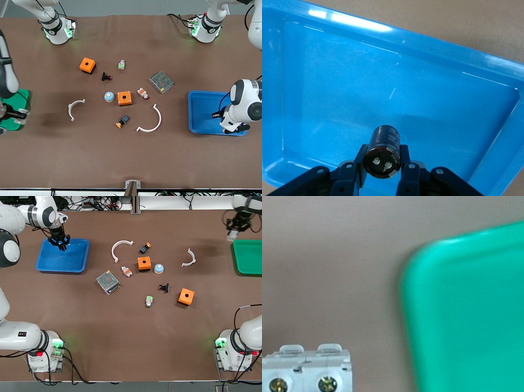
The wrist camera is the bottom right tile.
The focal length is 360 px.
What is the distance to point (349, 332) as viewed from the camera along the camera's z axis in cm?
29.6

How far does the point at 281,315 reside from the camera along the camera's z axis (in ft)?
0.927

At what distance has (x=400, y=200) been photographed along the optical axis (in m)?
0.287

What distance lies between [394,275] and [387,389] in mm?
98

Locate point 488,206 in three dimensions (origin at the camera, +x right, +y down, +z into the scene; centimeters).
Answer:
(7.2, -6.7, 30.1)

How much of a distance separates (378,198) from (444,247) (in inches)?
2.45

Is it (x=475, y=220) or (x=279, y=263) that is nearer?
(x=279, y=263)

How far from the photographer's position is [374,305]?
0.971 feet

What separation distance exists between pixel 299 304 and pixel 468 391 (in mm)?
165

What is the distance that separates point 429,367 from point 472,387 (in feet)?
0.152

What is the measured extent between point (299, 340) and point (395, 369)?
0.085 m

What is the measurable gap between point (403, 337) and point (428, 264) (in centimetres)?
6.4

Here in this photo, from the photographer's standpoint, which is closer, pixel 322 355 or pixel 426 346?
pixel 322 355

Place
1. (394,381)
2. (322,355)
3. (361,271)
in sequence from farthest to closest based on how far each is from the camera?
(394,381) > (361,271) > (322,355)

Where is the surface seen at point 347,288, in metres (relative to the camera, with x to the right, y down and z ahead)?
(-0.037, -0.004, 0.289)

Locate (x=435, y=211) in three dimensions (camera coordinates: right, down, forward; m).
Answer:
(0.031, -0.063, 0.293)

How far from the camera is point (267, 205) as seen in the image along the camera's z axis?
10.49 inches

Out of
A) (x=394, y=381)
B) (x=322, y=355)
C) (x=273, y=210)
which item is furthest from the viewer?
(x=394, y=381)

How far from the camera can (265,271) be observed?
0.900ft

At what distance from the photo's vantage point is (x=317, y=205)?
0.274 meters

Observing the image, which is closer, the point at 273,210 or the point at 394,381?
the point at 273,210

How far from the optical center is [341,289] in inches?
11.36

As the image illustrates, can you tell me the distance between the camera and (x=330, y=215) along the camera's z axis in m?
0.277
